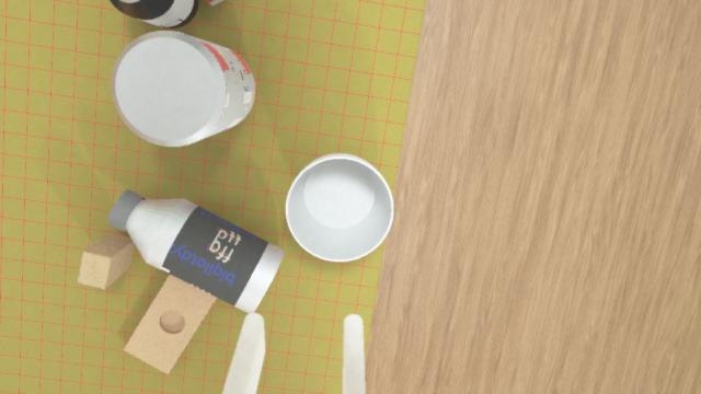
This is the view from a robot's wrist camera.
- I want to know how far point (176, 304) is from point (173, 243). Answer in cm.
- 8.4 cm
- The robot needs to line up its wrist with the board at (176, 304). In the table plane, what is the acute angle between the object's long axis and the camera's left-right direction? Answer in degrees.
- 57 degrees
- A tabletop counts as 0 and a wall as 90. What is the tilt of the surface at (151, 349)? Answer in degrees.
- 0 degrees
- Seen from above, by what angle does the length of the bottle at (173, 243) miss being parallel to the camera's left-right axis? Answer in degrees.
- 29 degrees
